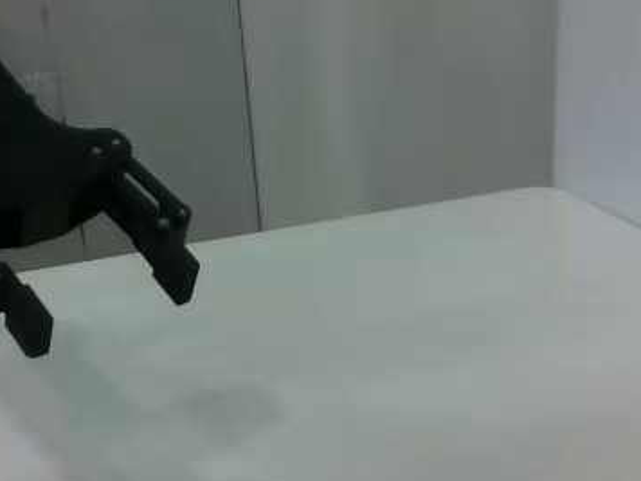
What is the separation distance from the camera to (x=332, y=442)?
1.785 ft

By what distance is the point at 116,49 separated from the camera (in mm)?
1837

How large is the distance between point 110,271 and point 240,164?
46.90 inches

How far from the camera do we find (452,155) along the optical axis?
4.221ft

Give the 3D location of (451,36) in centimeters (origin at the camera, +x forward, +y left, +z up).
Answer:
(124.4, -14.5, 22.7)

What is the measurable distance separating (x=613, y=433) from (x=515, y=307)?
5.81 inches

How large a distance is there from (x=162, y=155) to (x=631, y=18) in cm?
127.3

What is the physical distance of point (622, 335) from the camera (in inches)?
25.02

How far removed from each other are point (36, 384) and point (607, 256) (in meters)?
0.381

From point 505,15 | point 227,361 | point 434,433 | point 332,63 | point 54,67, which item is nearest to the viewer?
point 434,433

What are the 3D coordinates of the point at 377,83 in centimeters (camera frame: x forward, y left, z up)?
(142.7, -7.3, 20.2)

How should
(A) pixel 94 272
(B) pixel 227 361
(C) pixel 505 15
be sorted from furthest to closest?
(C) pixel 505 15, (A) pixel 94 272, (B) pixel 227 361

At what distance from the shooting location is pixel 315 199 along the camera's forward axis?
1.711 m

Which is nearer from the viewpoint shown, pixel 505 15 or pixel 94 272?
pixel 94 272

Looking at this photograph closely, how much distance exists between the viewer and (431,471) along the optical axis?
20.25 inches

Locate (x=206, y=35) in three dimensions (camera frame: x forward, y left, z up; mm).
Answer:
(1843, 192, 345)

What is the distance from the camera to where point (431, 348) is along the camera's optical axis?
24.84 inches

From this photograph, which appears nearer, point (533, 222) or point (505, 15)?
point (533, 222)

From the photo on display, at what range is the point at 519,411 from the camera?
56.3cm

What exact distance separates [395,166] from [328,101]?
0.676ft

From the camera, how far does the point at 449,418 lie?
1.830ft

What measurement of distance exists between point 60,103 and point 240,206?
0.368m

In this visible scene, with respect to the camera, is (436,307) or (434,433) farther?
(436,307)
